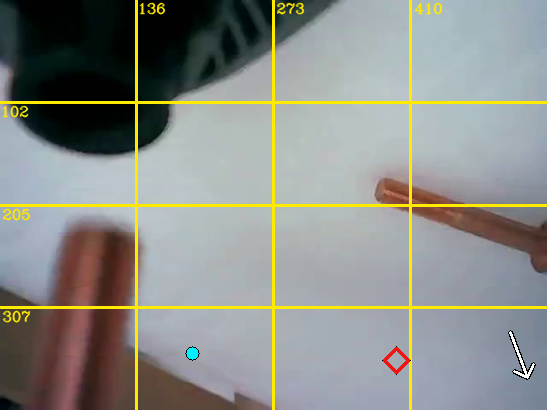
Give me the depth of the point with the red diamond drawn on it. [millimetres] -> about 224 mm
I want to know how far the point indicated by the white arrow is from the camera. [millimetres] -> about 219 mm
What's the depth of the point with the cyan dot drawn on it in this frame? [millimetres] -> about 231 mm
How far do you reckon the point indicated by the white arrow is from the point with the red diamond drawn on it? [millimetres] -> about 74 mm
